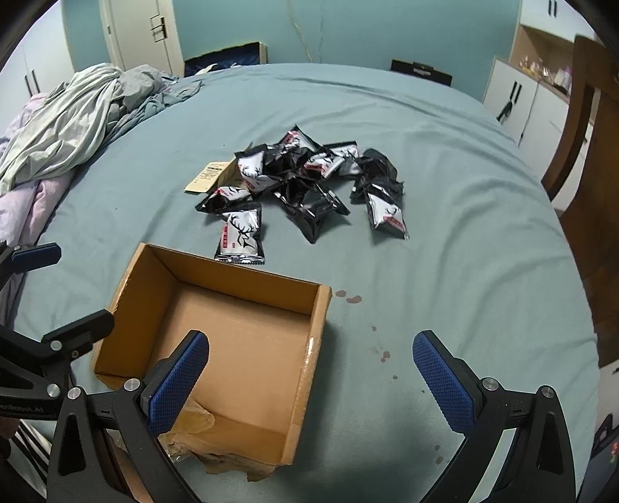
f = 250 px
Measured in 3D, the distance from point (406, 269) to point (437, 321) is 6.8 centimeters.
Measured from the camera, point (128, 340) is 17.4 centimeters away.
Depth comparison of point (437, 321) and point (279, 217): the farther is point (279, 217).
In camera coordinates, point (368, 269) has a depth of 26.1 centimeters.
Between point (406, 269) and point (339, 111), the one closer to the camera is point (406, 269).
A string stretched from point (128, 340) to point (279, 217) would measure 22.2 centimeters.
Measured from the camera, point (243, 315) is 23.5 centimeters away.
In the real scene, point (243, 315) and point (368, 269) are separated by 13.8 centimeters, point to point.
